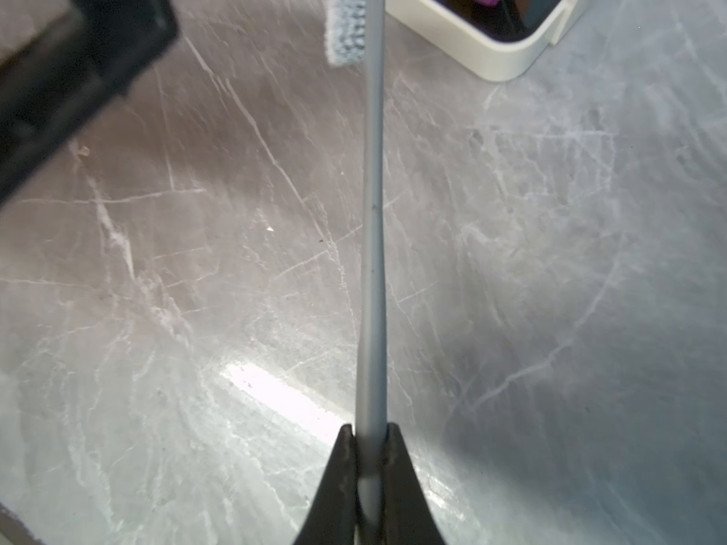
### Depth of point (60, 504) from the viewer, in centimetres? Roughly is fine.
Looks like 18 centimetres.

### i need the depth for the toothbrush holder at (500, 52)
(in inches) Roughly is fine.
I'd say 5 inches.

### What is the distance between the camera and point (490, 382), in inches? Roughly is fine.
Its depth is about 5 inches.

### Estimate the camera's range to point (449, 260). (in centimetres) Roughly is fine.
Estimated at 14 centimetres.

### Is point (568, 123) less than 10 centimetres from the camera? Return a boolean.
false

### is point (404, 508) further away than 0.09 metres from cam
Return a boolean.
false

